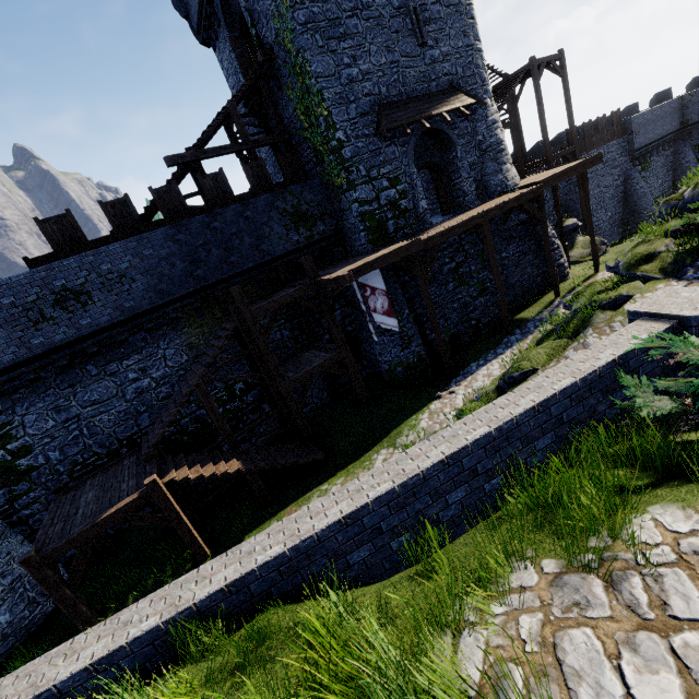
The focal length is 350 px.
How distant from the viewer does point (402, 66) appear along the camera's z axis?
51.2 feet

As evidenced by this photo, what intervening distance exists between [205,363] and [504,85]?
26651 millimetres

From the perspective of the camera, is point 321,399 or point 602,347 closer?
point 602,347

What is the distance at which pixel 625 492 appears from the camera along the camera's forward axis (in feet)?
10.6

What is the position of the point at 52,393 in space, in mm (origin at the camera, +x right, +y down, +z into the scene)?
(-10778, 1608, 12703)

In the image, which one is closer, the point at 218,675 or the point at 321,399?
the point at 218,675

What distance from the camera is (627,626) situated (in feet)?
7.66

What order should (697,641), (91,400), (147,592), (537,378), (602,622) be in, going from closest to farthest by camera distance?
(697,641), (602,622), (537,378), (147,592), (91,400)

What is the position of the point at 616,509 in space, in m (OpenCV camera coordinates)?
(2.43, 1.45, 3.17)

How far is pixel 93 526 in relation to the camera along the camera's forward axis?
30.0ft

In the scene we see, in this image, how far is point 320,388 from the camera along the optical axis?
60.2ft

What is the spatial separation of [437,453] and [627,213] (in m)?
37.2

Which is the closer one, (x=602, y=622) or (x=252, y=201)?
(x=602, y=622)

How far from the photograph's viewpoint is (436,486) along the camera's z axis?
15.0 ft

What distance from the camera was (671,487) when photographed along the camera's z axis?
328 centimetres

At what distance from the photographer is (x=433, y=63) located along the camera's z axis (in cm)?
1628

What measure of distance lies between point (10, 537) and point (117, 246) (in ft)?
34.1

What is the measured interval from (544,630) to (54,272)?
1570 centimetres

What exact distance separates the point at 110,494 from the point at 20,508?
5307mm

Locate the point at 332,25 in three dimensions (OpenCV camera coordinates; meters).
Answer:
(-0.68, -12.99, 14.02)

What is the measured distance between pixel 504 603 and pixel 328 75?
17532mm

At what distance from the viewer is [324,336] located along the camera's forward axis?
18.2m

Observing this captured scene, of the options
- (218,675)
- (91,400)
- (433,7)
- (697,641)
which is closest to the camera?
(697,641)
